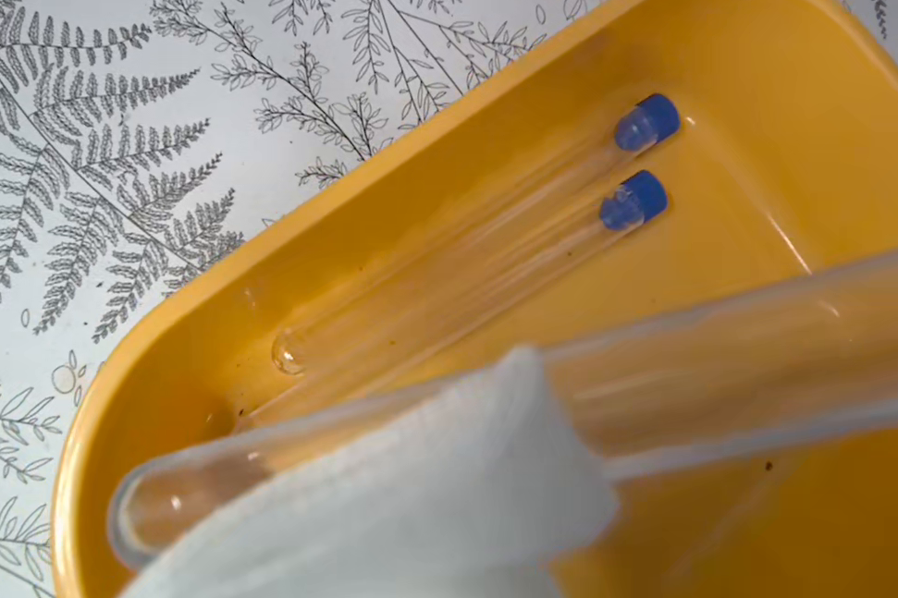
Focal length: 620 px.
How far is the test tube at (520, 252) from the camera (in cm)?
23.6
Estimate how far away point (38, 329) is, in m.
0.231
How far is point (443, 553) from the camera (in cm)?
8.0
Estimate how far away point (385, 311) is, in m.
0.234
